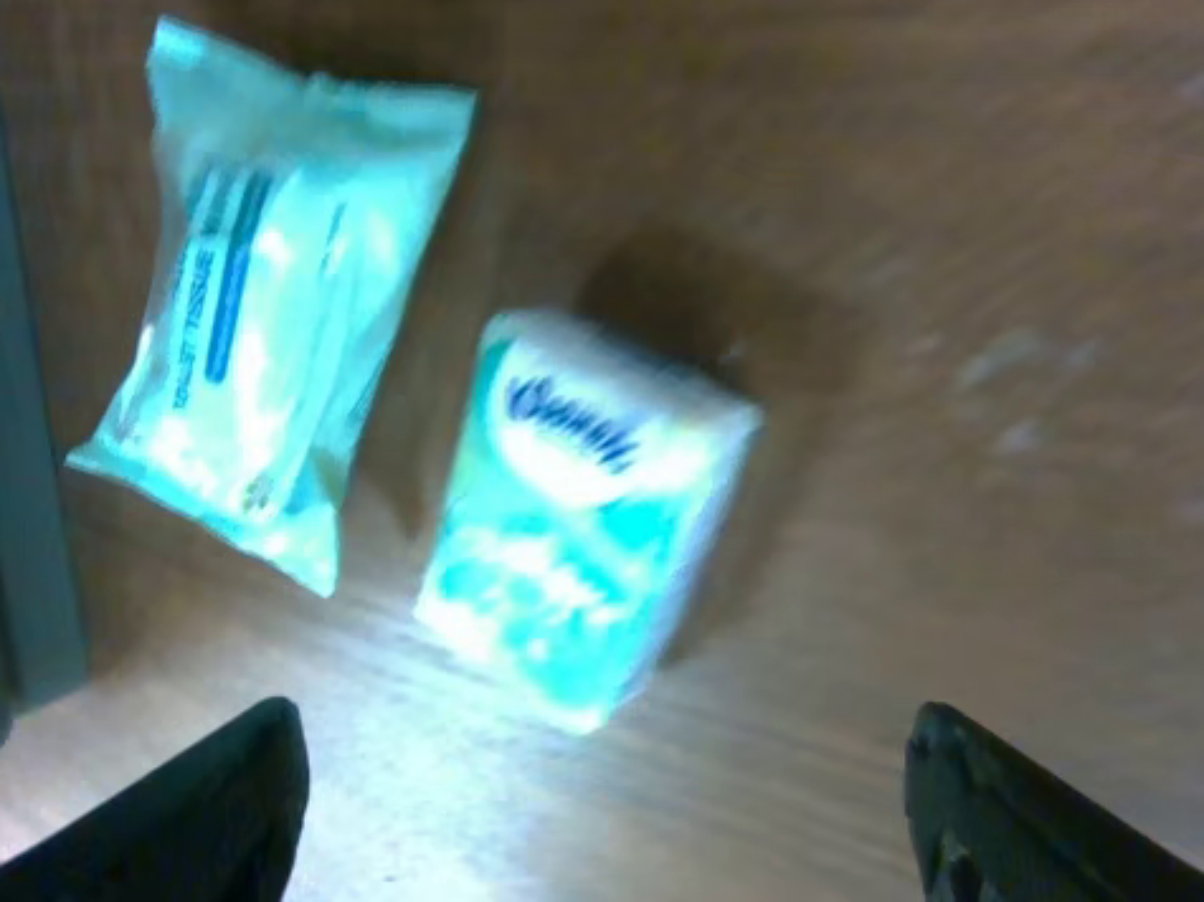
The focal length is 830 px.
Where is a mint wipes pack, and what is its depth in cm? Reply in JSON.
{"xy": [604, 437], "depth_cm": 14.8}
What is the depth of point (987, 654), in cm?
14.9
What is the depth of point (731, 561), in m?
0.174
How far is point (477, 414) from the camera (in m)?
0.164
